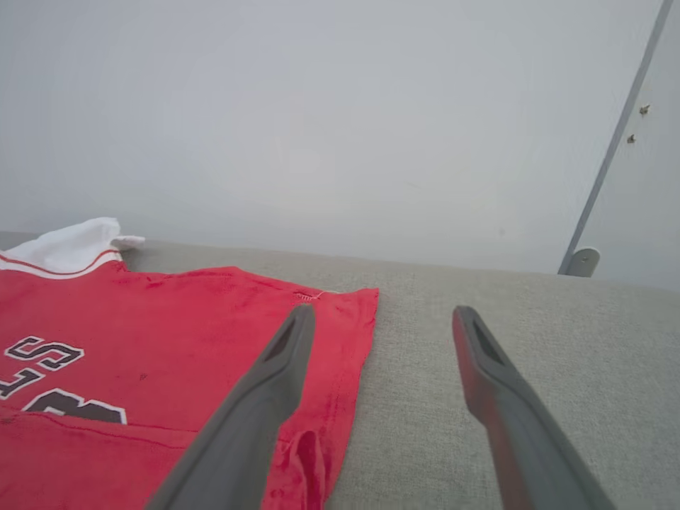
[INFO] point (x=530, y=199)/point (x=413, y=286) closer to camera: Point (x=413, y=286).
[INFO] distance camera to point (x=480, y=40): 0.365 m.
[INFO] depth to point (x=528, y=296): 0.318 m.
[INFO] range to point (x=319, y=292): 0.329 m.
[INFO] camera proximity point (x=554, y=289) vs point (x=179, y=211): Point (x=554, y=289).
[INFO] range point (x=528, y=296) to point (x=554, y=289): 0.034 m.
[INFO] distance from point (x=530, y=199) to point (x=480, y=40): 0.213 m.
